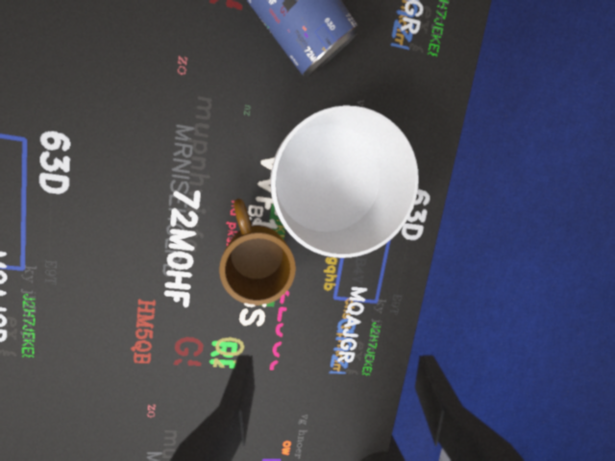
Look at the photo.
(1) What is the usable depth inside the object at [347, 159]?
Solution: 7.8 cm
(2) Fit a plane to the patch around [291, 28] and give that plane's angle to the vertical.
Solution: 45°
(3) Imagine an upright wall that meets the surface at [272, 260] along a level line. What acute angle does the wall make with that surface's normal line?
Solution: 0°
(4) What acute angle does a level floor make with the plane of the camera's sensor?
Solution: 15°
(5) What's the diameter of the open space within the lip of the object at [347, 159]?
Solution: 12.9 cm
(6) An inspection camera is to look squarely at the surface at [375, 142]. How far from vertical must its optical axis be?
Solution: 82°
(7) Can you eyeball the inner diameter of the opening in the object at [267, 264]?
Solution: 6.3 cm
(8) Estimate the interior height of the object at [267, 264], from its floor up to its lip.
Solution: 5.6 cm
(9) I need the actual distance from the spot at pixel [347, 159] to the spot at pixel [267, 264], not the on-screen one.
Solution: 14.7 cm
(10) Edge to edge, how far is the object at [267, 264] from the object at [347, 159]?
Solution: 1.2 cm
